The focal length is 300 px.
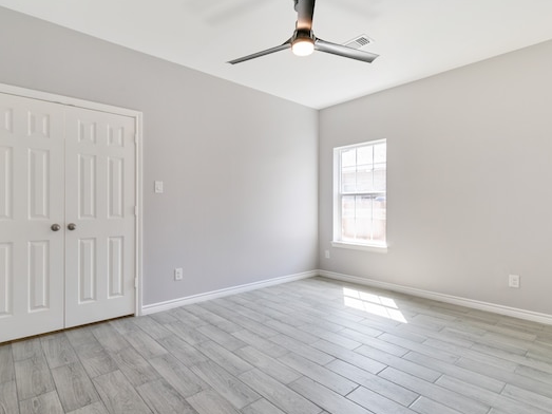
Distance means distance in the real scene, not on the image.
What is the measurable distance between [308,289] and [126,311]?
2242 mm

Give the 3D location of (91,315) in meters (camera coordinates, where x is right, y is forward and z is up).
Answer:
(-1.75, 2.85, -1.02)

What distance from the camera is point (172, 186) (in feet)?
11.0

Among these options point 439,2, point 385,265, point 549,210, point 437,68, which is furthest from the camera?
point 385,265

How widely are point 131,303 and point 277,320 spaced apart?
1.49m

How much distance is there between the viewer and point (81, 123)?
277 centimetres

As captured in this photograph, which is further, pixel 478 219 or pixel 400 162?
pixel 400 162

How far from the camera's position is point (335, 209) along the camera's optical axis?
4856 millimetres

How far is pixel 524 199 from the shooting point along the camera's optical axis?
3.11 m

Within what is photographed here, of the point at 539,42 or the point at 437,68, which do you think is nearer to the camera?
the point at 539,42

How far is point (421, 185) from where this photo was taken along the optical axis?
3852 millimetres

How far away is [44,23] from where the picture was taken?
8.41ft

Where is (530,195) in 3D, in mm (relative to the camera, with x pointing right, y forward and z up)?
(2516, 3075, 111)

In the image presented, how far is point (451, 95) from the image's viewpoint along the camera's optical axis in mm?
3571

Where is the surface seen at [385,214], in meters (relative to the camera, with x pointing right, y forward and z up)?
(1.50, 4.21, -0.11)

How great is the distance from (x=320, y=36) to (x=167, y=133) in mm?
1855

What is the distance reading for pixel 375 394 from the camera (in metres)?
1.89

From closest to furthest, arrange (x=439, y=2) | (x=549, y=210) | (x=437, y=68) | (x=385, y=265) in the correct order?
(x=439, y=2), (x=549, y=210), (x=437, y=68), (x=385, y=265)

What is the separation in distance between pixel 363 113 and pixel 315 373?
11.6 feet

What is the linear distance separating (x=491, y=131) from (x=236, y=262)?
3.26 metres

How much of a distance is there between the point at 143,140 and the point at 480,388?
11.3ft

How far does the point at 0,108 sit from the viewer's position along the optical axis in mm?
2382
